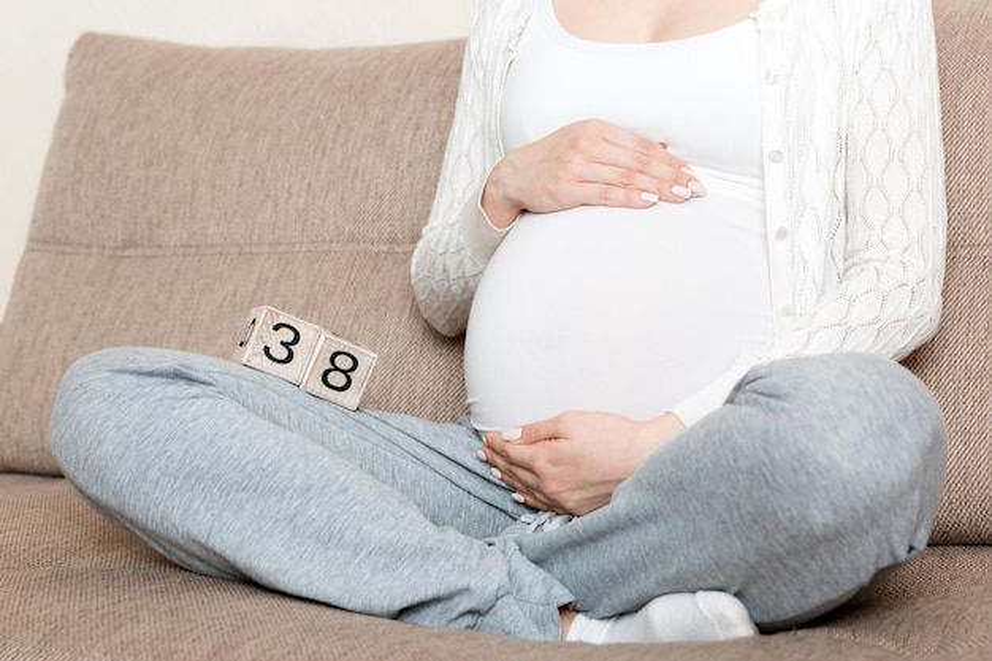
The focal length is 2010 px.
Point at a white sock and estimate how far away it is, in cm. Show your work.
Location: (671, 622)
Edge pixels: (569, 631), (748, 614)
Apparent size = sqrt((748 - 569)^2 + (631 - 614)^2) = 180 px
Actual size ≈ 15.0 cm
Depth = focal length * actual size / apparent size = 2010 * 15.0 / 180 = 167.5 cm
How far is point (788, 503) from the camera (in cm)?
159.4
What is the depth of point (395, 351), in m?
2.267
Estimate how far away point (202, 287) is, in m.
2.405
